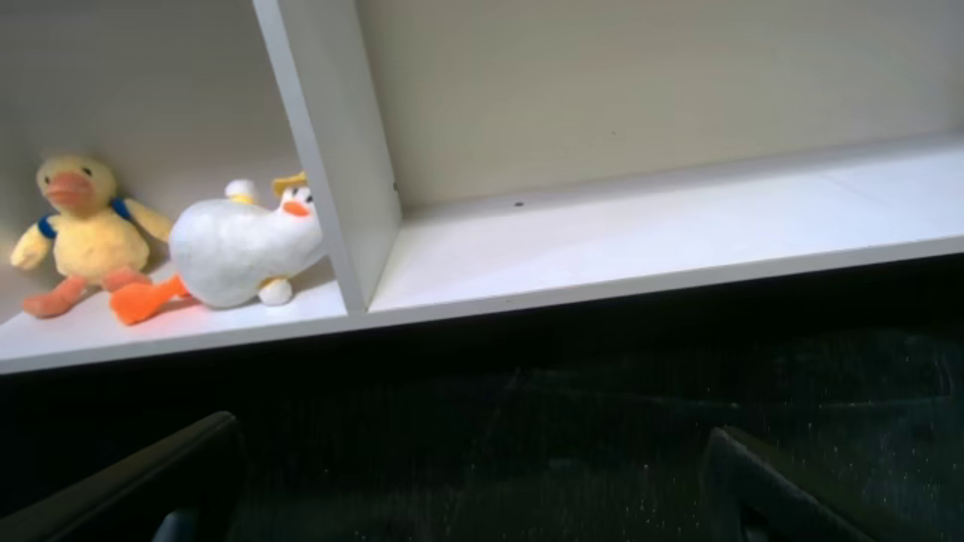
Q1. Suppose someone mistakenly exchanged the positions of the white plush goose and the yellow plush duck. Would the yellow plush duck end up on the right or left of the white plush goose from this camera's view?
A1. right

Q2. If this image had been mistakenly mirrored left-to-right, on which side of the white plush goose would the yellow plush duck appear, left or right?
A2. right

